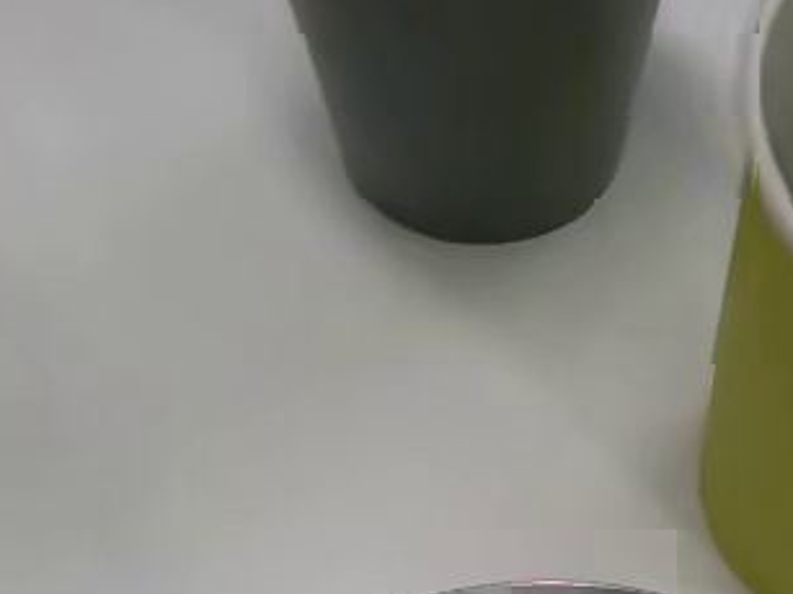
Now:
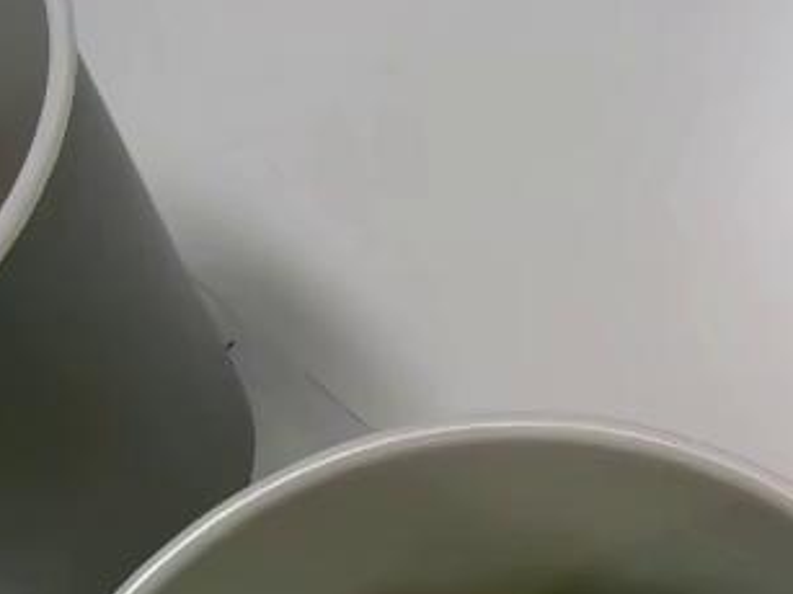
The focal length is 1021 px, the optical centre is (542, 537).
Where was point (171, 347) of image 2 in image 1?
out of view
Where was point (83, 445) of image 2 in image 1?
out of view
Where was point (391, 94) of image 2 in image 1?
out of view
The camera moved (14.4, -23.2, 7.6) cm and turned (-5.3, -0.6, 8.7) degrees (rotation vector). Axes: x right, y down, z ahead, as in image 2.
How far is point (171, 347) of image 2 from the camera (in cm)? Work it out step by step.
Same point in image 1: out of view, so can't triangulate
Estimated depth ≈ 34.4 cm
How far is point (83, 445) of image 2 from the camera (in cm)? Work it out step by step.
Same point in image 1: out of view, so can't triangulate
Estimated depth ≈ 31.2 cm
